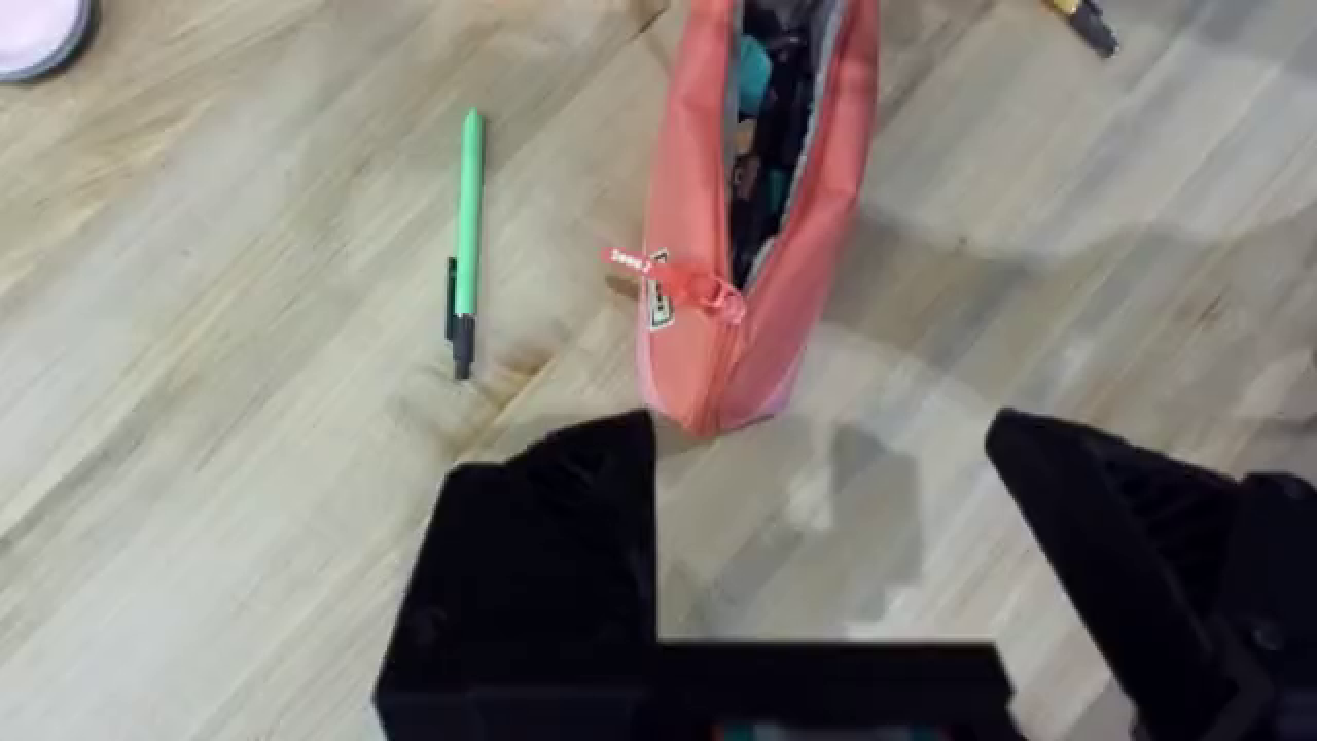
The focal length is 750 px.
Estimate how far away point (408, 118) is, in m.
0.405
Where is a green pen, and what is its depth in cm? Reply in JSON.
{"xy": [474, 130], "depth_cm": 39.8}
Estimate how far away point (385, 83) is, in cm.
40.8
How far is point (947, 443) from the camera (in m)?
0.393
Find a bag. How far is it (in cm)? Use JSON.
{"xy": [729, 305], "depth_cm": 30.6}
